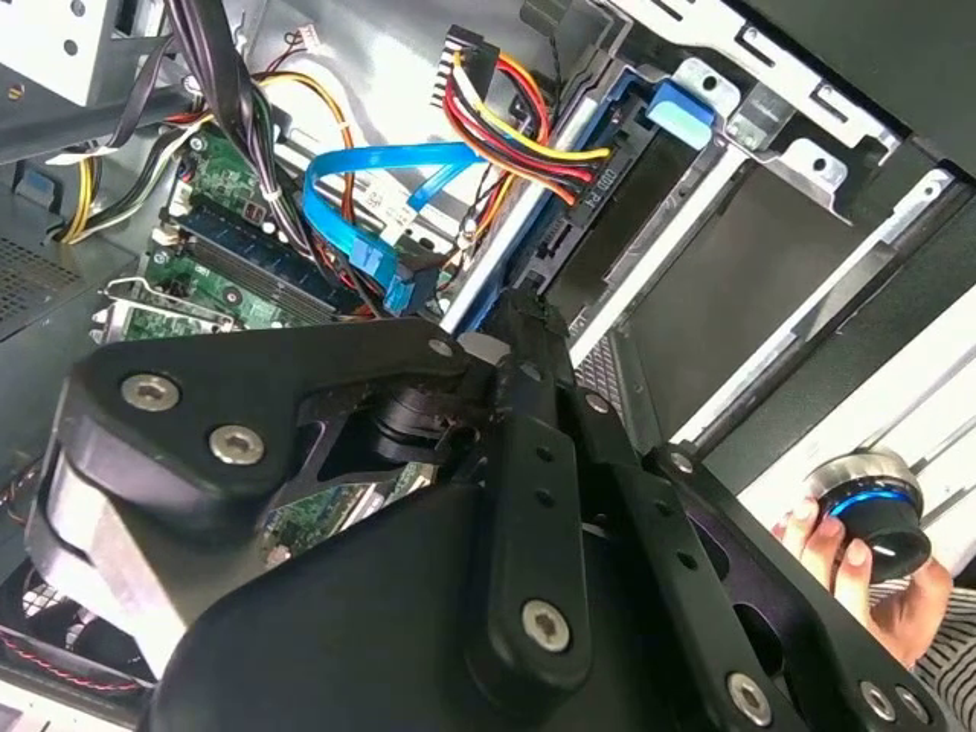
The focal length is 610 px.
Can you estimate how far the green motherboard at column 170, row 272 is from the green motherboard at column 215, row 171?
~2.7 inches.
